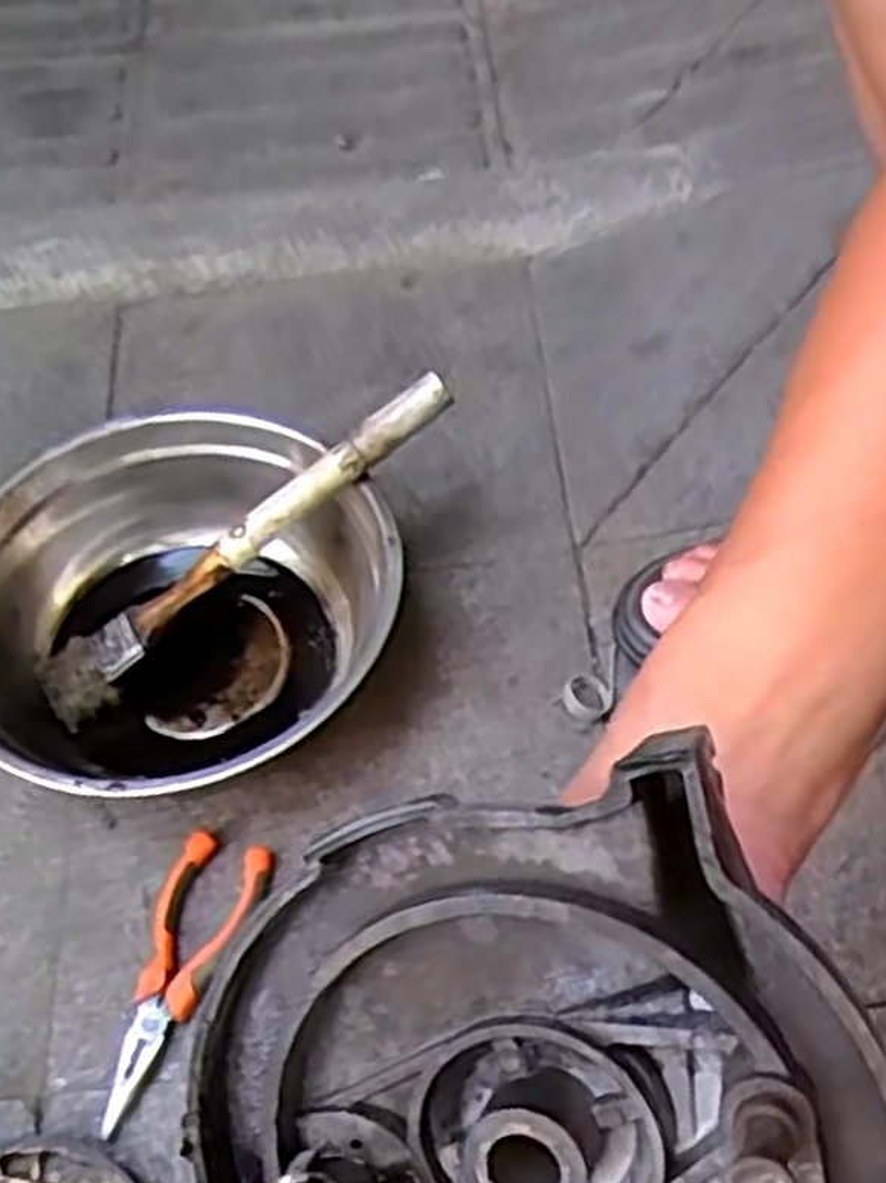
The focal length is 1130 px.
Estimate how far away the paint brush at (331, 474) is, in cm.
62.8
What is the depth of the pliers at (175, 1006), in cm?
56.5
